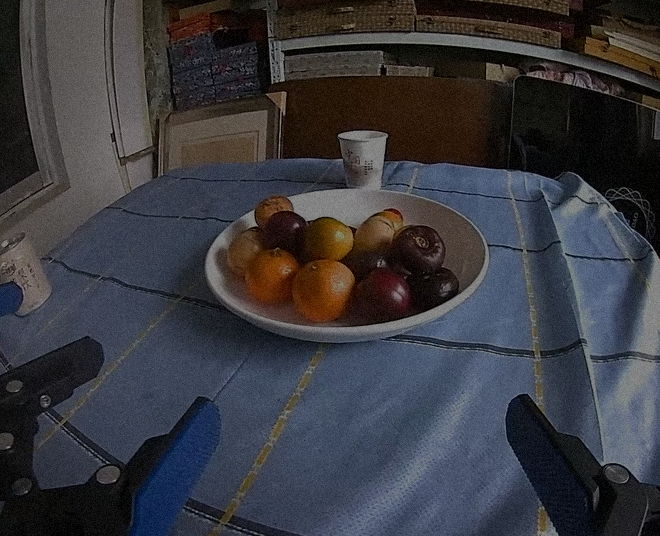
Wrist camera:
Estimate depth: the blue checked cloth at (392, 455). 18.1 centimetres
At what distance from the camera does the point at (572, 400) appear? 18.4 centimetres
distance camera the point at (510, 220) 42.8 centimetres
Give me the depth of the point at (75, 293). 36.4 centimetres
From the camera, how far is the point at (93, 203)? 131.1 centimetres
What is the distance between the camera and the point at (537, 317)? 26.6 centimetres
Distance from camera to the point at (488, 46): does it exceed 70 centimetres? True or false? True
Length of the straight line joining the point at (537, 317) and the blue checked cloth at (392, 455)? 17.8 centimetres
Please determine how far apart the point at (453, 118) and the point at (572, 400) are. 121.9 centimetres
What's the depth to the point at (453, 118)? 118.1 centimetres
